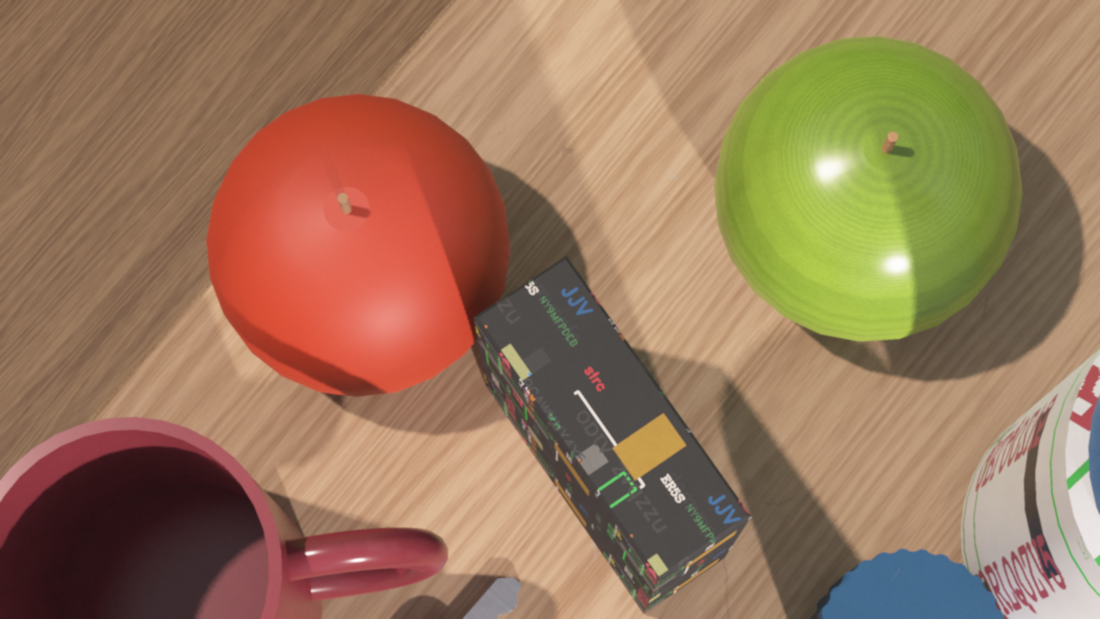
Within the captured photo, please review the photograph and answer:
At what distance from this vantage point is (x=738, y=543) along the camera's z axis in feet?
1.981

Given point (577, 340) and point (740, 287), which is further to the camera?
point (740, 287)

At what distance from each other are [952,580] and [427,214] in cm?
16.3

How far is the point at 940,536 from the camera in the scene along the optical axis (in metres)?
0.604

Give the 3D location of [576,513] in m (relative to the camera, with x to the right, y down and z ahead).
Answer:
(0.007, 0.054, 0.598)

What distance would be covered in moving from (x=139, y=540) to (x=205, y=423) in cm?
3.6

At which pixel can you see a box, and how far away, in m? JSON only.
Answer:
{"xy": [606, 435], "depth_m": 0.521}

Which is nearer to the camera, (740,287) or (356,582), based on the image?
(356,582)

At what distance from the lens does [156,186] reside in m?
1.261

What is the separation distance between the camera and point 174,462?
0.568m

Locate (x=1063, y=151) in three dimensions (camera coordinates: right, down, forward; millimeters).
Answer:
(144, -44, 628)

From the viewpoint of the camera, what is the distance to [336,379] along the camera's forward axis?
1.860 feet

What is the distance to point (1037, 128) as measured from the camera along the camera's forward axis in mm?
629

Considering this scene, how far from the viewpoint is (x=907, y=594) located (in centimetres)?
57.0

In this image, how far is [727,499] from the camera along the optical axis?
517 millimetres

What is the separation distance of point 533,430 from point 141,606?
0.390 feet

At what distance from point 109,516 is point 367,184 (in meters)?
0.124

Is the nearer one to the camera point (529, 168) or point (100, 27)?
point (529, 168)
